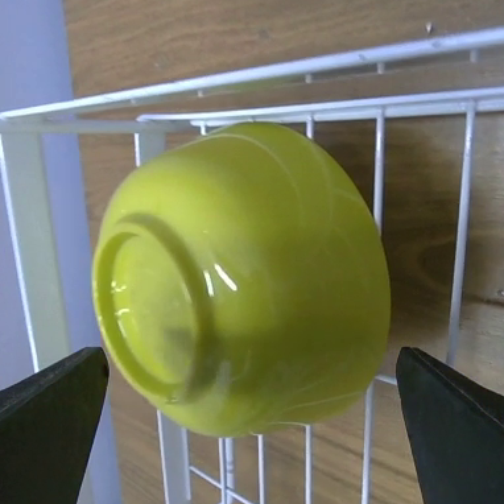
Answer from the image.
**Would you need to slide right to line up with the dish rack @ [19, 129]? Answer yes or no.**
No.

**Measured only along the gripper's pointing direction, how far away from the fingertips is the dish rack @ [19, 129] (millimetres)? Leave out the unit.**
70

